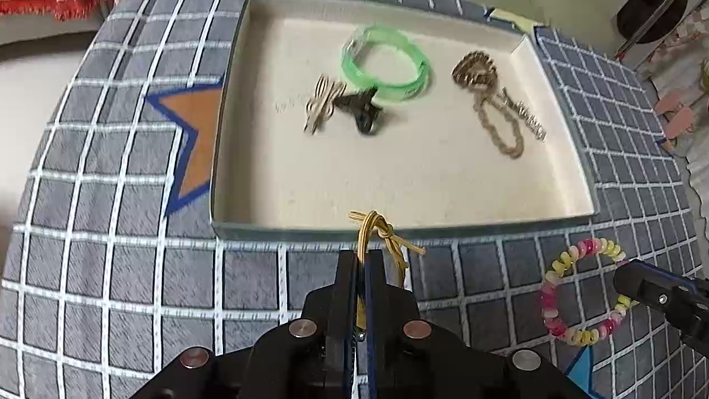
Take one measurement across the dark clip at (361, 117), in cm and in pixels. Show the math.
Real size ≈ 3.1 cm
Endpoints: (355, 93), (366, 135)
Size in the image = √((366 − 355)² + (135 − 93)²) = 43 px
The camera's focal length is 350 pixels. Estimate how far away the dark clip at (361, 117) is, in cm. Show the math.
Depth = focal length × real size ÷ size in the image = 350 × 3.1 ÷ 43 = 25.2 cm
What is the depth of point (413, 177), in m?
0.248
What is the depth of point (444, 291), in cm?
21.9
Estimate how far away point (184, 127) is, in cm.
22.7
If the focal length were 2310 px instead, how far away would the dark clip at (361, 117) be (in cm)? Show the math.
Depth = focal length × real size ÷ size in the image = 2310 × 3.1 ÷ 43 = 166.5 cm
